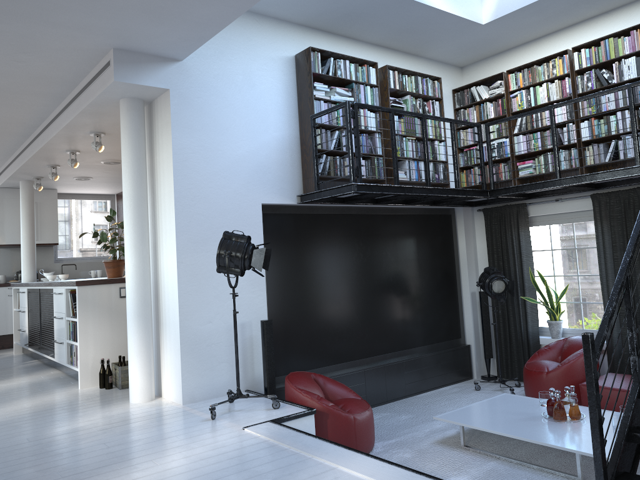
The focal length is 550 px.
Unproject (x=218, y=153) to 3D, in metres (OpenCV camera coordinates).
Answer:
(-1.03, -0.65, 5.63)

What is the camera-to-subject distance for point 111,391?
5.93m

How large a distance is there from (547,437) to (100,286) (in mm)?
4871

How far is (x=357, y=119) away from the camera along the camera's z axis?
5.58m

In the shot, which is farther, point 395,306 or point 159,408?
point 395,306

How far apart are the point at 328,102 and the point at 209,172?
1.63 meters

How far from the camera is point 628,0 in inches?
249

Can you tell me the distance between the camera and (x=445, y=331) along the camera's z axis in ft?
25.1

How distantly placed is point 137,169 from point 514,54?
5.24m

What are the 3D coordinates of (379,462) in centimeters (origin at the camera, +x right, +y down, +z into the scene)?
(36, 149, 337)

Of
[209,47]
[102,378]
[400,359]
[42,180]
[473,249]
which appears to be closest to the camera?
[209,47]

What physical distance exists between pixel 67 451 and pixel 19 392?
8.90ft

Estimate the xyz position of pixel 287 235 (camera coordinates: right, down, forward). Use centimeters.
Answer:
(-36, 20, 619)

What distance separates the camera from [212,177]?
5553 millimetres

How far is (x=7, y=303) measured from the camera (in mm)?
10211

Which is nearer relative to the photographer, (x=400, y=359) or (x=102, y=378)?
(x=102, y=378)

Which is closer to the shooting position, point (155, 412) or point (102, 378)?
point (155, 412)

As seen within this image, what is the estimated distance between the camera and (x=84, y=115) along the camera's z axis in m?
6.07

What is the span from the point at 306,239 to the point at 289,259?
33 cm

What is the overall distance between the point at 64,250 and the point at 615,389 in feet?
33.7

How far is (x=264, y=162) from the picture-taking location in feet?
19.6

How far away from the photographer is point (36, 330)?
26.4 feet

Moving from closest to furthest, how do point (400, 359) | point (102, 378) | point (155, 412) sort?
point (155, 412), point (102, 378), point (400, 359)
